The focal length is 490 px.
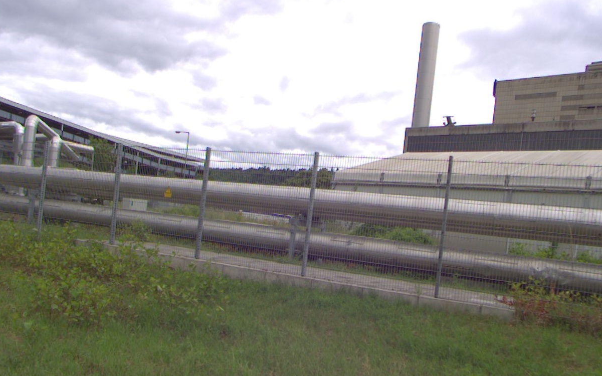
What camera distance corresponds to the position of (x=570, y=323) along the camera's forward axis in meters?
7.07

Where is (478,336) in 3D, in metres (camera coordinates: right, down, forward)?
(2.47, 1.98, 6.63)

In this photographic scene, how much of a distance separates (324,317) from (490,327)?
2450mm

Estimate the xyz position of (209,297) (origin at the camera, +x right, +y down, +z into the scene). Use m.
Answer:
(-1.35, 1.56, 7.20)

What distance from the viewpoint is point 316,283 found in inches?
351

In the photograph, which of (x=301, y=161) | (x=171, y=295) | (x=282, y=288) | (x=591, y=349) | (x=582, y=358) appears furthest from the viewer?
(x=301, y=161)

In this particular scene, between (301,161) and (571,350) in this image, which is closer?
(571,350)

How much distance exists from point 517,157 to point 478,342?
30837 mm

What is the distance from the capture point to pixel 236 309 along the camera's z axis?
7081 mm

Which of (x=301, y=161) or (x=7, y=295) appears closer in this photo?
(x=7, y=295)

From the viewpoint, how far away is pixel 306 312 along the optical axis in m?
7.36

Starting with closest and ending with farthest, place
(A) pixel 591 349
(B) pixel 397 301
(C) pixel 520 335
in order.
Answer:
(A) pixel 591 349 → (C) pixel 520 335 → (B) pixel 397 301

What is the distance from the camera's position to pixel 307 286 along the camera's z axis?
891 centimetres

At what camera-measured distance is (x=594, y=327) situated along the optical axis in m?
6.90

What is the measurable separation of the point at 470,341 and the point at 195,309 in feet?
11.9

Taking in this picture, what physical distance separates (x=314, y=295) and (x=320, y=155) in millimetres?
2616

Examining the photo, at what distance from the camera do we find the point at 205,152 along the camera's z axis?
10550mm

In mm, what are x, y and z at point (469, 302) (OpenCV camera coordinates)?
(2731, 1785, 7775)

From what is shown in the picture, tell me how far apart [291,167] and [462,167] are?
24652mm

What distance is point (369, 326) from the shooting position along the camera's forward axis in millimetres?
6822

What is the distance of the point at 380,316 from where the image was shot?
7.25m

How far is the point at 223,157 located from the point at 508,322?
6.18 meters

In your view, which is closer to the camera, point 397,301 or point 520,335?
point 520,335
